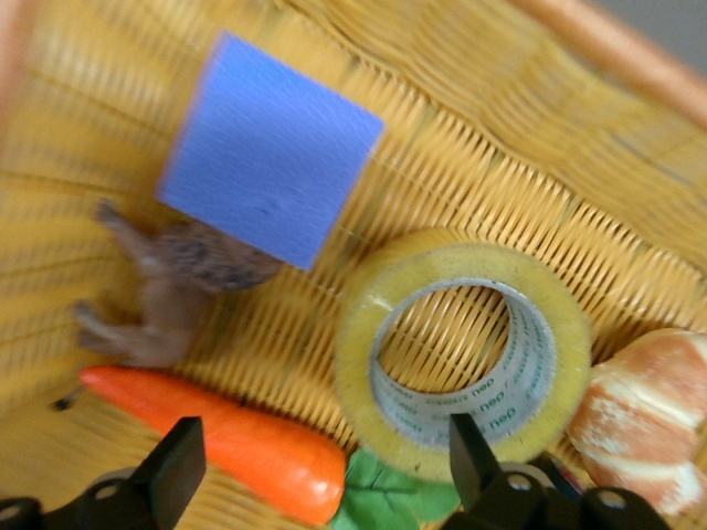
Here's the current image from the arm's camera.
If the photo were cut vertically halfway between the croissant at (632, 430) and the tape, would the tape be on the left or right piece?
left

Which side should I shove the tape from, left or right, so it slides out of the frame across the more distant side edge?
right

Should the camera pan right to bring the croissant to the centre of the shot?
yes

